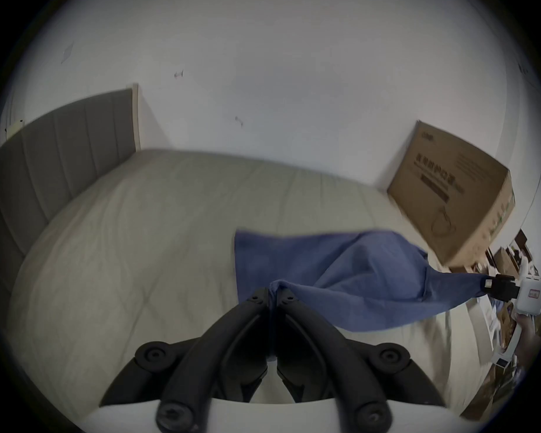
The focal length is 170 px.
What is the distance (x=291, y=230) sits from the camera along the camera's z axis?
16.05 inches

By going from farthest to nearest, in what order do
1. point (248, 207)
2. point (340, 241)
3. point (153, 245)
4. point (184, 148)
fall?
point (184, 148) > point (248, 207) > point (340, 241) > point (153, 245)

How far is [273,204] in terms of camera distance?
1.577 ft

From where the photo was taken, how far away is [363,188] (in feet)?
2.500

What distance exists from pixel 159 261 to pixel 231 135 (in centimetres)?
64.8

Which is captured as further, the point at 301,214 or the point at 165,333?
the point at 301,214

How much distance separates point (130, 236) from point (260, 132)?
659mm

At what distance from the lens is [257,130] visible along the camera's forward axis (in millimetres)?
701

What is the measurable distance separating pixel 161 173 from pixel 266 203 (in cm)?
41.5

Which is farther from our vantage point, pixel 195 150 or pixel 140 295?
pixel 195 150

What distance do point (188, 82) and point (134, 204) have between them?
60.2 cm

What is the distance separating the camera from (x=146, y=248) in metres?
0.278

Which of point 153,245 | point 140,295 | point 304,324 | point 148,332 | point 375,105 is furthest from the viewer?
point 375,105

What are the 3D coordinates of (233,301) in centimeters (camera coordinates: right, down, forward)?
(-6.0, 13.8, 24.2)

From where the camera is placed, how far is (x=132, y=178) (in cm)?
46.3

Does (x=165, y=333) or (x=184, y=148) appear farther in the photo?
(x=184, y=148)

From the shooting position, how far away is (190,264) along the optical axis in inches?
10.99

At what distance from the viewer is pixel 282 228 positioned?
406 millimetres

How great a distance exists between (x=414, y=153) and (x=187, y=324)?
111.9cm

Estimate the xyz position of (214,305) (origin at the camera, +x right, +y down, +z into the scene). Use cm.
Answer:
(-8.9, 14.1, 23.0)

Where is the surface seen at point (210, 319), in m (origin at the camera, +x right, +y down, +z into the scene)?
(-0.092, 0.156, 0.210)

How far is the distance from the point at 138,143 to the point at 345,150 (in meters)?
1.128

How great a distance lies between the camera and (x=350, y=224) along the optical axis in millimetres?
478
